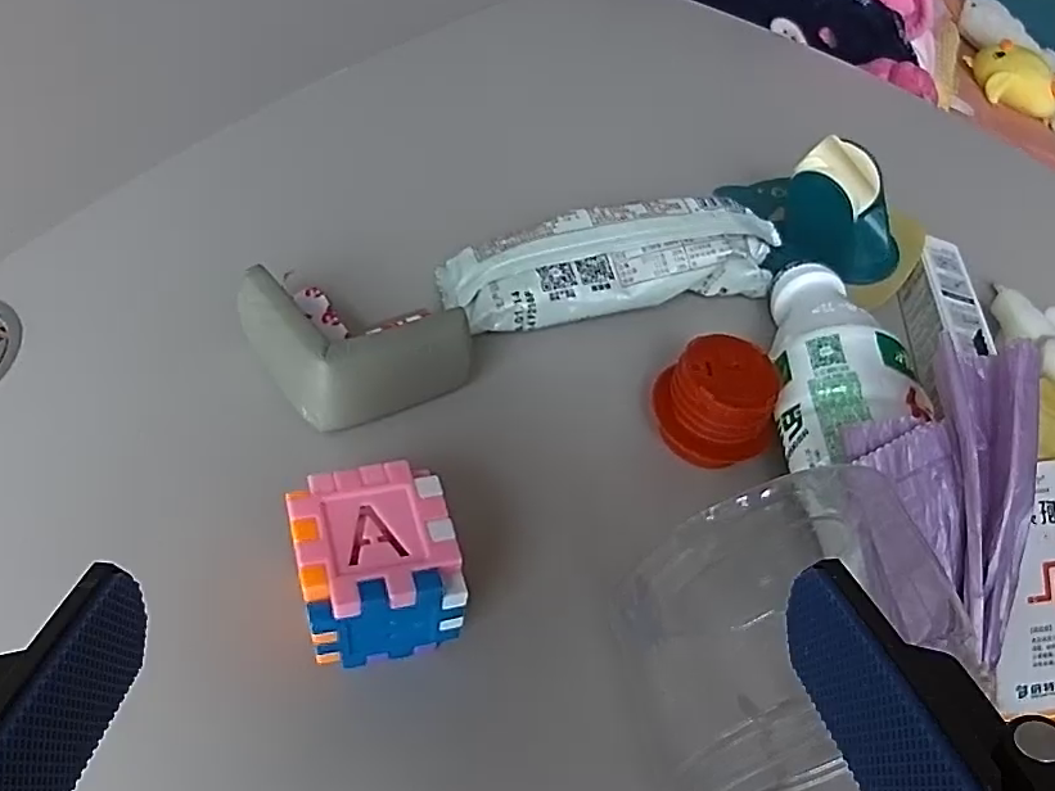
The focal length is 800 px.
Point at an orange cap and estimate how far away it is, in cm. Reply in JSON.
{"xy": [712, 406], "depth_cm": 24.2}
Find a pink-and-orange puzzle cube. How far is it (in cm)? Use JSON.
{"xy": [377, 546], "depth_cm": 18.8}
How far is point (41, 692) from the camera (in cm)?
7.5
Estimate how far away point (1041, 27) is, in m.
1.381
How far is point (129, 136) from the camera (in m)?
0.335
